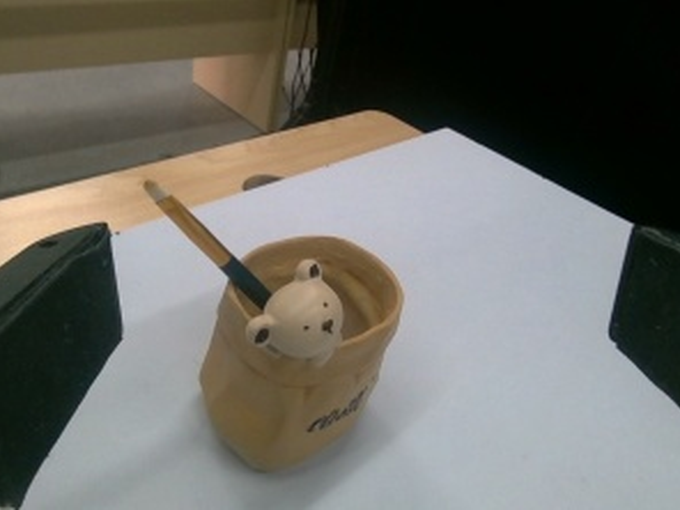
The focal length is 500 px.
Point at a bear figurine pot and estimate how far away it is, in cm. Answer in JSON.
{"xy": [286, 391], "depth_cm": 19.1}
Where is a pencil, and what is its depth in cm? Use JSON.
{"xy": [210, 244], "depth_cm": 18.7}
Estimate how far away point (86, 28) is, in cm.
139.7
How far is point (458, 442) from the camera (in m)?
0.250
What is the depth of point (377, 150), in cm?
50.5
